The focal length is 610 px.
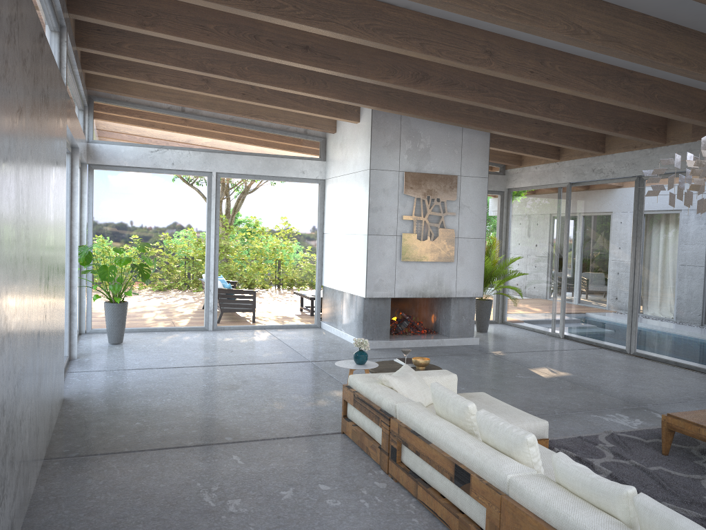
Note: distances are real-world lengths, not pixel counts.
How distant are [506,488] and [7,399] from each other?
8.20 ft

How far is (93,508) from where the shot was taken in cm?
369

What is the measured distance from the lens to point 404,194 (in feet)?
30.2

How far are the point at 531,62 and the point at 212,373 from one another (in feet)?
16.4

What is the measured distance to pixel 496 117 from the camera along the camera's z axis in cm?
904

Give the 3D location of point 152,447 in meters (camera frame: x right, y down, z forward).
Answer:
(-1.56, 1.42, 4.76)

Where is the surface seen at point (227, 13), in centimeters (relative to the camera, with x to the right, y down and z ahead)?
(-132, -265, 644)

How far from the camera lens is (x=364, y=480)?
4.25 metres

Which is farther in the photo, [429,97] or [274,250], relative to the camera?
[274,250]

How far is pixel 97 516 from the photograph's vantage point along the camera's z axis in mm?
3592

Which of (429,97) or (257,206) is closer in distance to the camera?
(429,97)

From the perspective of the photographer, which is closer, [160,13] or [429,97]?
[160,13]

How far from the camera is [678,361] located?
28.4 feet

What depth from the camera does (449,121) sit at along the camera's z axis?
8773mm

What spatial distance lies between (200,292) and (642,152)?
7321 mm

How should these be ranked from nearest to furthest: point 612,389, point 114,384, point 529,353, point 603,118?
point 114,384
point 612,389
point 603,118
point 529,353

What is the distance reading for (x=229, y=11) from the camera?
5.41m

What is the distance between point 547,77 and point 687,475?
4.10 m

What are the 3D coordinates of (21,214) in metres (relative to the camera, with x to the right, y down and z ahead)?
(-1.78, -0.27, 3.29)

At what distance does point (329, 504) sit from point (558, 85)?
16.3 feet

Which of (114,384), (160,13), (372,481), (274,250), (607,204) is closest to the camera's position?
(372,481)

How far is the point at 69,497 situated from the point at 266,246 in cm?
714

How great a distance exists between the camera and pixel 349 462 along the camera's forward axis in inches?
180
